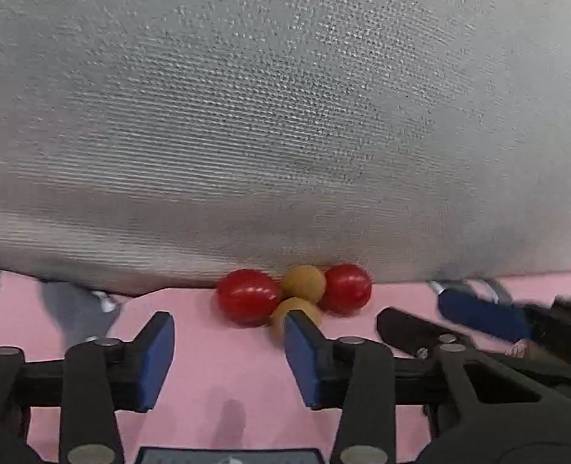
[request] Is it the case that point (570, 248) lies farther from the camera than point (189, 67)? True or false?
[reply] True
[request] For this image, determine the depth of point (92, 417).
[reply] 70 millimetres
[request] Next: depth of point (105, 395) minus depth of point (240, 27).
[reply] -102 millimetres
